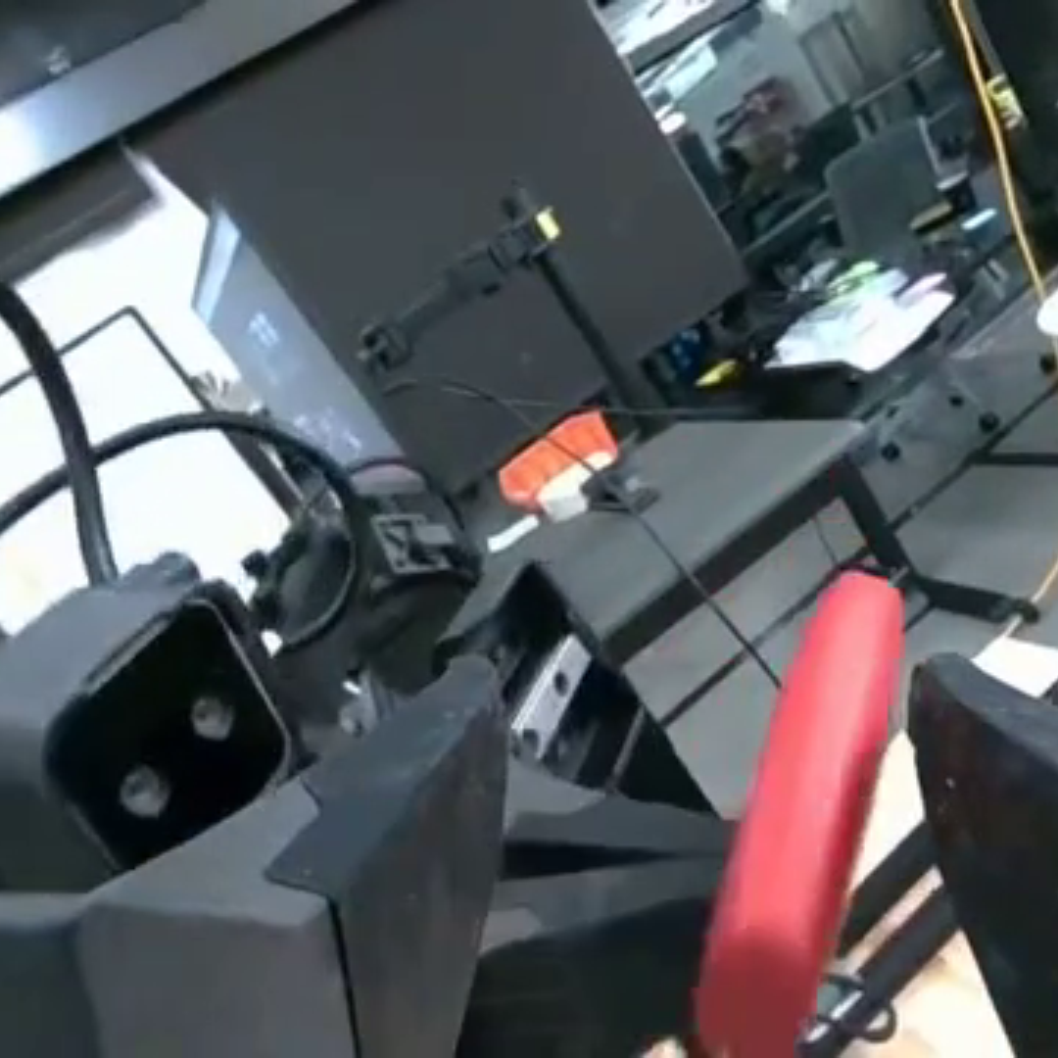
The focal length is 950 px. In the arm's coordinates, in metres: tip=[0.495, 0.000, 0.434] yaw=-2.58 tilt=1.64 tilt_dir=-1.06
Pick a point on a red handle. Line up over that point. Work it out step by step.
Red handle: pixel (821, 771)
Where the gripper would land: (764, 765)
Offset right in the image ≈ 0.005 m
Offset up in the image ≈ -0.003 m
Image right, in the arm's axes = (cos(yaw), sin(yaw)) = (cos(-2.58), sin(-2.58)) = (-0.846, -0.533)
Image up, in the arm's axes = (-sin(yaw), cos(yaw)) = (0.533, -0.846)
Move = offset right × image right + offset up × image up = 0.005 × (-0.846, -0.533) + (-0.003) × (0.533, -0.846) = (-0.006, 0.000) m
Target = tip + move = (0.495, 0.000) + (-0.006, 0.000) = (0.489, 0.000) m
Distance to move = √((-0.006)² + 0.000²) = 0.006 m
Lined up before the move (within 0.02 m)? 0.006 < 0.02, so yes
